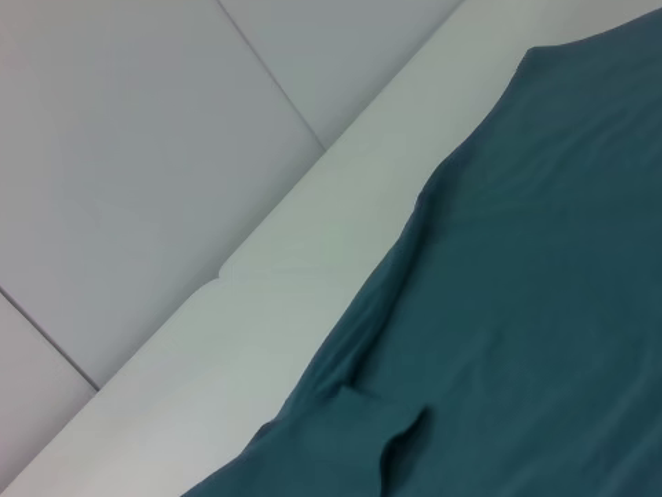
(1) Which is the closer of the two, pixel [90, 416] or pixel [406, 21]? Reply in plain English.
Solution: Closer: pixel [90, 416]
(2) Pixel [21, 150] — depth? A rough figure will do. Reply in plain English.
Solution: Depth: 790 mm.
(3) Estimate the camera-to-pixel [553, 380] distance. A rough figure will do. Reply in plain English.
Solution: I'd say 405 mm.
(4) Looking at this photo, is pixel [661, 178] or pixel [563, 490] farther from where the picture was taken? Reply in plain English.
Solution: I think pixel [661, 178].
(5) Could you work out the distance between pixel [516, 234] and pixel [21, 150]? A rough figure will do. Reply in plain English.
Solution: Roughly 489 mm in a straight line.
